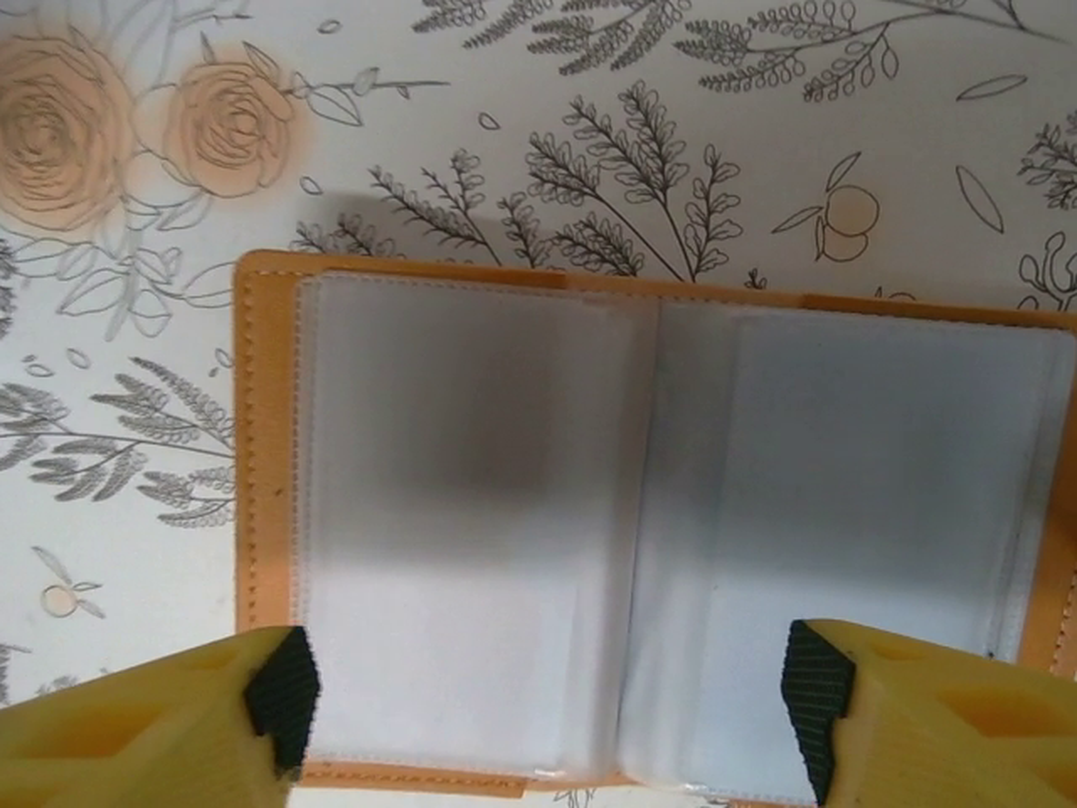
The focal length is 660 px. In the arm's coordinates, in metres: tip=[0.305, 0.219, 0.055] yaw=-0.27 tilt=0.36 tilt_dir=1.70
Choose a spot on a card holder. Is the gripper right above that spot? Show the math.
Card holder: pixel (472, 505)
Going straight down, the gripper lands at: (573, 574)
Gap right in the picture ≈ -0.019 m
Gap up in the picture ≈ 0.015 m
Picture right, in the arm's axes = (cos(yaw), sin(yaw)) = (cos(-0.27), sin(-0.27)) = (0.964, -0.267)
Picture up, in the arm's axes = (-sin(yaw), cos(yaw)) = (0.267, 0.964)
Move = gap right × picture right + gap up × picture up = -0.019 × (0.964, -0.267) + 0.015 × (0.267, 0.964) = (-0.014, 0.020) m
Goal = tip + move = (0.305, 0.219) + (-0.014, 0.020) = (0.291, 0.239) m
Length of the move = √((-0.014)² + 0.020²) = 0.024 m
Lined up (within 0.02 m)? 0.024 ≥ 0.02, so no
